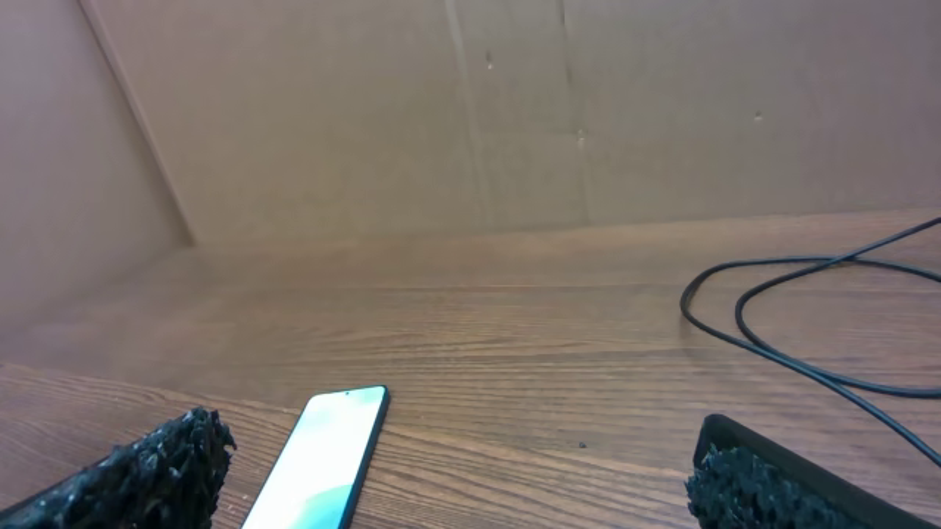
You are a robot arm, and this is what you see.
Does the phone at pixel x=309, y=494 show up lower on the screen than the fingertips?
yes
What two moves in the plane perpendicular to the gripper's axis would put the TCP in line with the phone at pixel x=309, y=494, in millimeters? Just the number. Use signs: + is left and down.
[107, 206]
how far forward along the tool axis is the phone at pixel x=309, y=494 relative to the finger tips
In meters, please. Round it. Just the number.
0.15
